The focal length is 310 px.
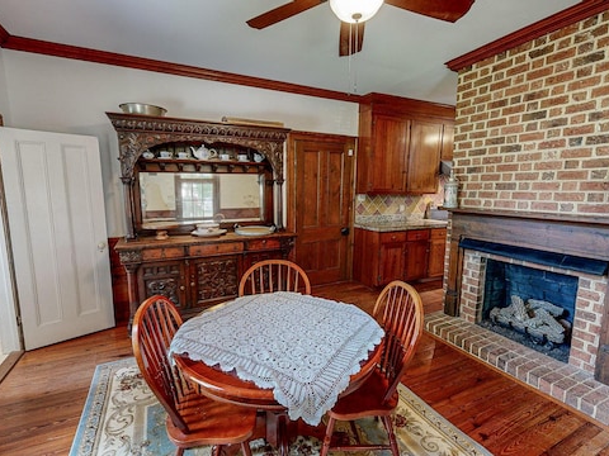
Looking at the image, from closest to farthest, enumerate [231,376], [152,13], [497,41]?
[231,376] → [152,13] → [497,41]

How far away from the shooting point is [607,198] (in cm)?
209

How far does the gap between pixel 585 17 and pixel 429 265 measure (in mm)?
3044

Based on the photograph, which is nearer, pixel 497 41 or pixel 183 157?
pixel 497 41

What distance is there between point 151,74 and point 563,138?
3.61 meters

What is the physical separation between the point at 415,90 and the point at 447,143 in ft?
3.98

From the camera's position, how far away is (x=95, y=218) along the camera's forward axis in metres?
2.84

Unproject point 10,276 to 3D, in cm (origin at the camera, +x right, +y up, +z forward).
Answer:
(-237, -39, 248)

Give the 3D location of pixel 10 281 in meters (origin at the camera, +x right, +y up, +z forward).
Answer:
(-2.37, -0.43, 2.48)

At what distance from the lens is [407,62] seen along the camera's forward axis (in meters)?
3.05

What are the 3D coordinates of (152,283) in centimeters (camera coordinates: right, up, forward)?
(-144, -52, 295)

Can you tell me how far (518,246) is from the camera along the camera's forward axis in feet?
8.27

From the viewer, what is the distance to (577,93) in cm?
220

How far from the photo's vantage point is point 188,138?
3.07 metres

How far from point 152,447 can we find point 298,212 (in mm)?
2847

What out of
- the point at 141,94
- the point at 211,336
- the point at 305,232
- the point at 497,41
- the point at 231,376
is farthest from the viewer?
the point at 305,232

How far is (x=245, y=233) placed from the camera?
11.1 ft

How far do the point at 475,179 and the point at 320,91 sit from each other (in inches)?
83.6

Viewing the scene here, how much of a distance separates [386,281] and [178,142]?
3027 millimetres

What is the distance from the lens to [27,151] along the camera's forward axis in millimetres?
2481

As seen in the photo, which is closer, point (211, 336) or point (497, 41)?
point (211, 336)

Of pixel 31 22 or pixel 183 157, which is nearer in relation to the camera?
pixel 31 22

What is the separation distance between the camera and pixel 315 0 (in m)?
1.55
